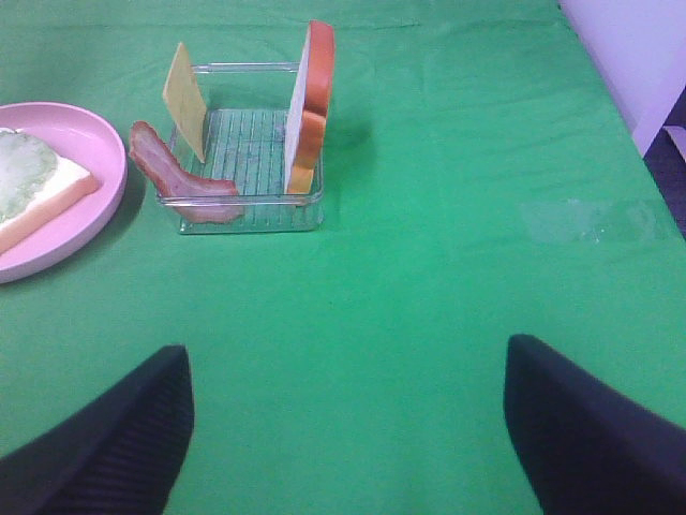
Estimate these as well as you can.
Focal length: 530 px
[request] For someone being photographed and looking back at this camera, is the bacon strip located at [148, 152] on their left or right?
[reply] Right.
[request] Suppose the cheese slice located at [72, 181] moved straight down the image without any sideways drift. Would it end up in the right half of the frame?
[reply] No.
